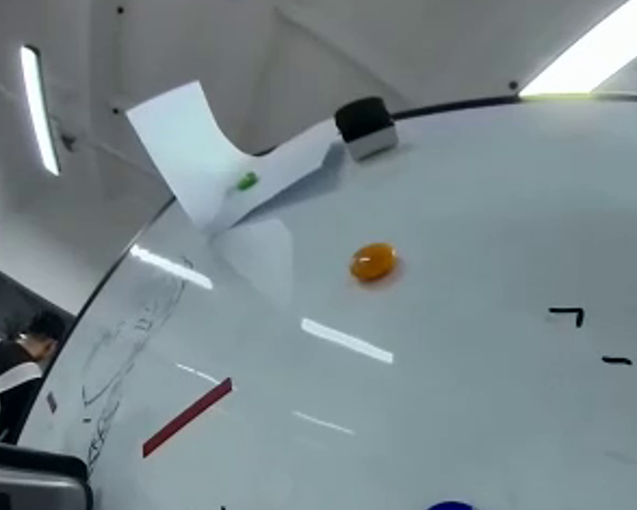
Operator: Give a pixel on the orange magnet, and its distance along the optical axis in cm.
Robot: (375, 263), 19.5 cm
